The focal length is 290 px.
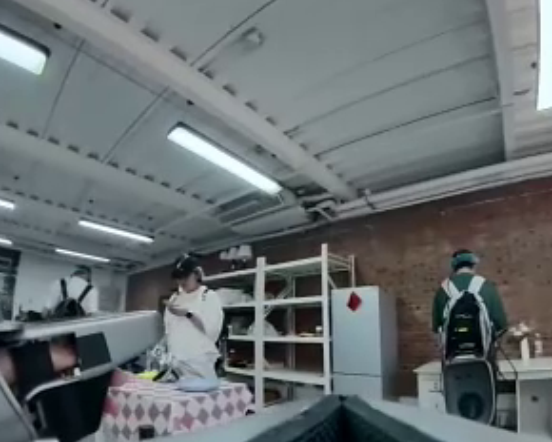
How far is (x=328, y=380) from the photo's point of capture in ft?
8.363

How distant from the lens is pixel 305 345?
139.87 inches

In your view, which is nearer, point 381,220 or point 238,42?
point 238,42

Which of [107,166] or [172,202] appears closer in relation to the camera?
[107,166]

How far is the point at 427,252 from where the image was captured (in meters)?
2.891

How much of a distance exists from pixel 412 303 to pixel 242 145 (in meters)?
2.521

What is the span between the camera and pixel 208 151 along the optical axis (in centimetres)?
245.4

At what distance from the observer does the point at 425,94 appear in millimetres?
2073

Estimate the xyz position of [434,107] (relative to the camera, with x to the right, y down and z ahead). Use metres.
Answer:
(1.320, -1.027, 2.183)

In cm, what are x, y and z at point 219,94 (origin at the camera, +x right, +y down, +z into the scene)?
(-46.0, -99.3, 225.2)

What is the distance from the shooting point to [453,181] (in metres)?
2.536

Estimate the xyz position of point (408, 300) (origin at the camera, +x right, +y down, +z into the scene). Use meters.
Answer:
(1.463, 0.875, 2.883)

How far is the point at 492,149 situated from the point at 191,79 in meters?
2.931

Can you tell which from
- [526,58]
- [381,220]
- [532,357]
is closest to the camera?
[526,58]

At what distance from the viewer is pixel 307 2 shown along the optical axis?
1549 mm

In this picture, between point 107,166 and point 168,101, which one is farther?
point 107,166

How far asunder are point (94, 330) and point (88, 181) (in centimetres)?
451.3

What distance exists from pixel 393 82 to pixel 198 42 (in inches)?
56.62

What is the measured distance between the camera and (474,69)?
1727 millimetres

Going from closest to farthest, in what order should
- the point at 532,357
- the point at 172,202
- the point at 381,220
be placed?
1. the point at 532,357
2. the point at 381,220
3. the point at 172,202

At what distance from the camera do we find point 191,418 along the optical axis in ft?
4.014

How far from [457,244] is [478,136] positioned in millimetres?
1175

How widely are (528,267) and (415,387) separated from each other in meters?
1.764
